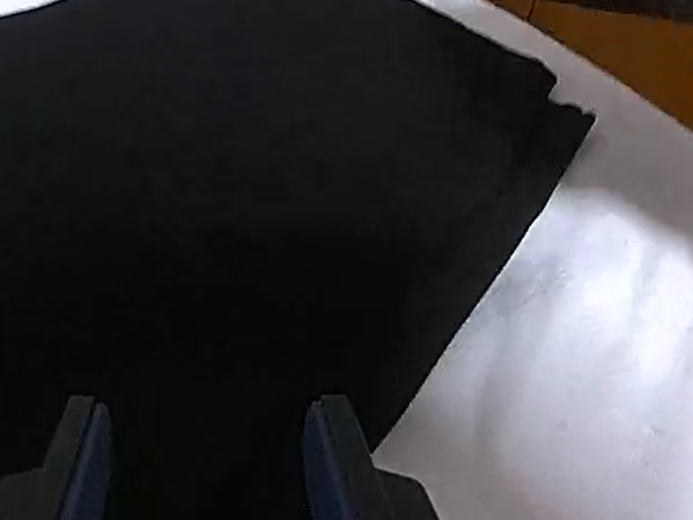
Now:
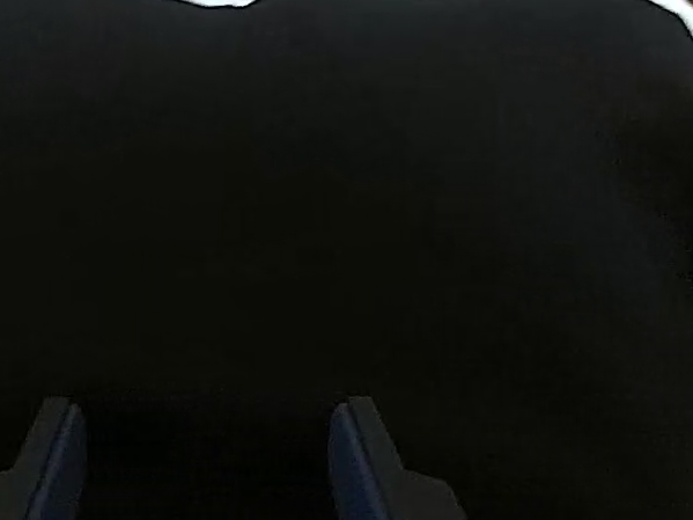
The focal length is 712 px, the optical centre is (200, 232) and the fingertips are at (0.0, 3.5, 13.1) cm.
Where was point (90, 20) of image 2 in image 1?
out of view
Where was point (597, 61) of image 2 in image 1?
[234, 18]
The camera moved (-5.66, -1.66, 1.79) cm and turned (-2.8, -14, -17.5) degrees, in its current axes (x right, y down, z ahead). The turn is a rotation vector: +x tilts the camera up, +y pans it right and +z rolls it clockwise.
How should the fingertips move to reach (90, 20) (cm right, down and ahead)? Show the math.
In image 1: out of view, so can't triangulate
Depth ≈ 19.3 cm
Right of the camera ≈ -3.1 cm
Down from the camera ≈ -6.0 cm
From the fingertips = (right, down, depth) - fingertips = (-3.1, -6.0, 19.3) - (0.0, 3.5, 13.1) = (-3.1, -9.5, 6.2) cm
Between the fingers? no
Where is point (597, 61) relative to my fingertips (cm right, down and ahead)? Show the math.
In image 1: (234, 18)
Lens distortion: too large to triangulate
Depth ≈ 23.2 cm
Right of the camera ≈ 14.9 cm
Down from the camera ≈ -6.4 cm
From the fingertips = (right, down, depth) - fingertips = (14.9, -6.4, 23.2) - (0.0, 3.5, 13.1) = (14.9, -9.9, 10.1) cm
Between the fingers? no
